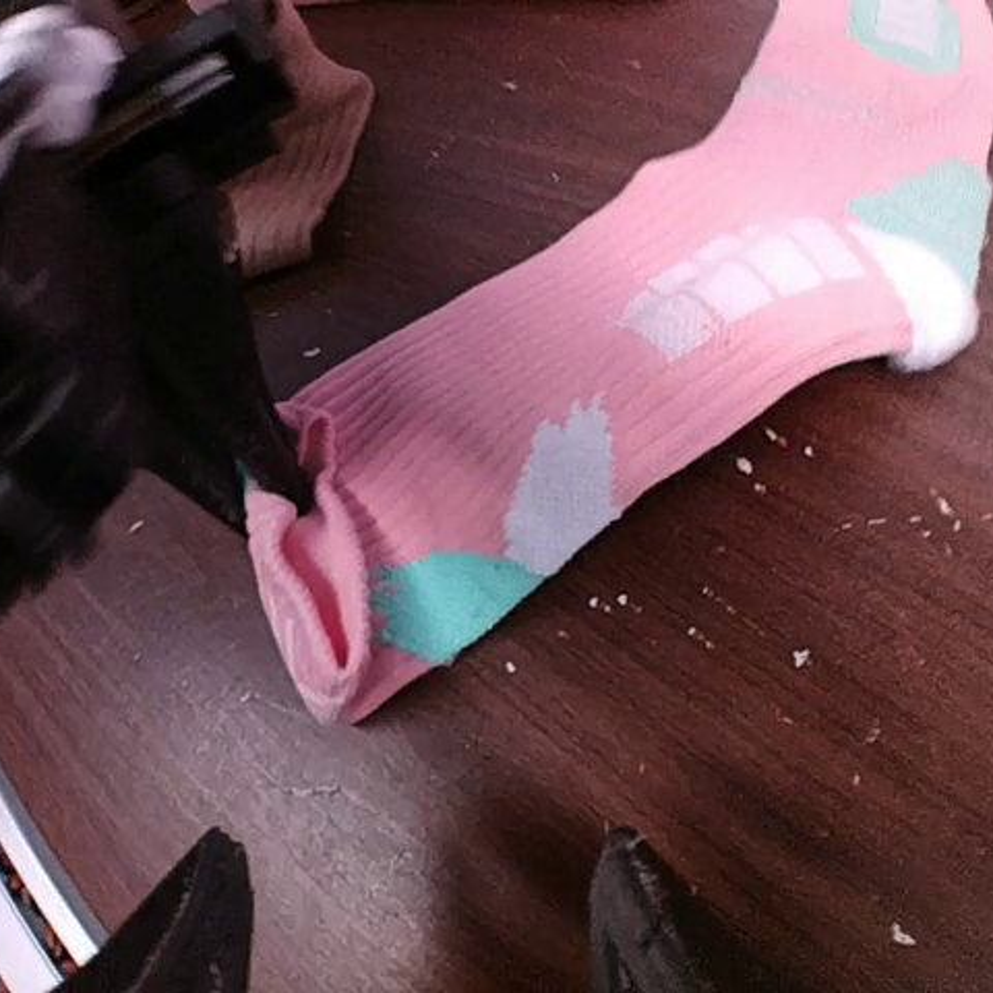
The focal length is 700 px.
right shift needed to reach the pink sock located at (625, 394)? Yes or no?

Yes

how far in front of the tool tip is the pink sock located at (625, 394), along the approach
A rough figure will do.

Around 7 centimetres

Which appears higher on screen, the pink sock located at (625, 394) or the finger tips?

The pink sock located at (625, 394)

